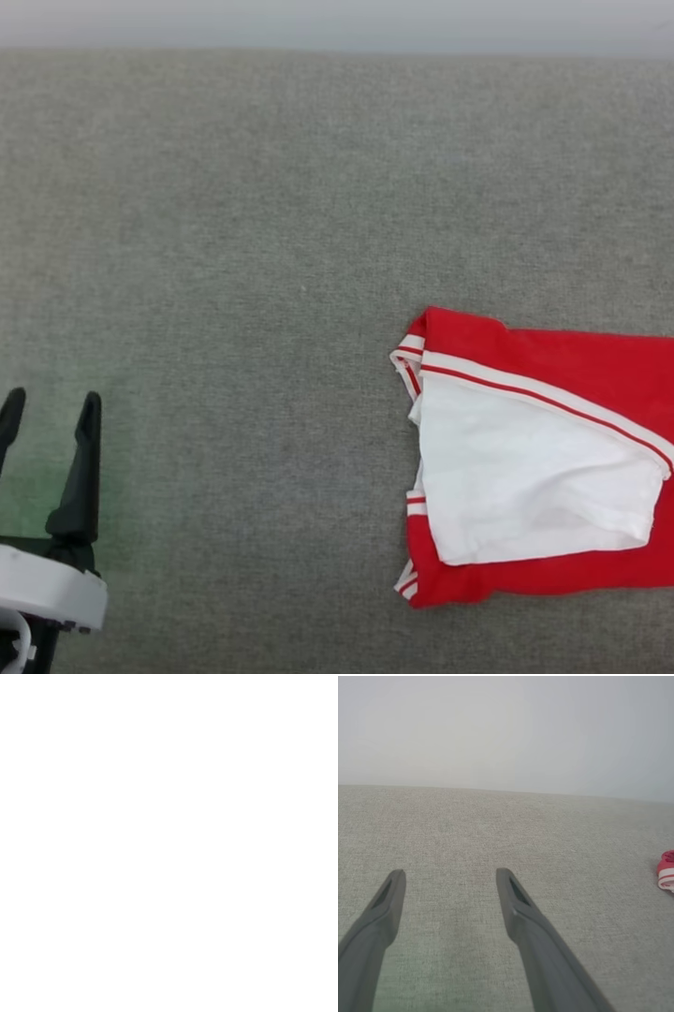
Hey, which is nearer the camera, the pale wall near 456,727 or the surface at 485,878? the surface at 485,878
Hey, which is nearer the camera, the surface at 396,863 or the surface at 448,935? the surface at 448,935
Hey, which is nearer the camera, the surface at 554,727 or the surface at 367,733? the surface at 367,733
What's the camera's distance to the surface at 582,894? 21.0 cm
What is the depth value of the surface at 493,867? 21.6 cm
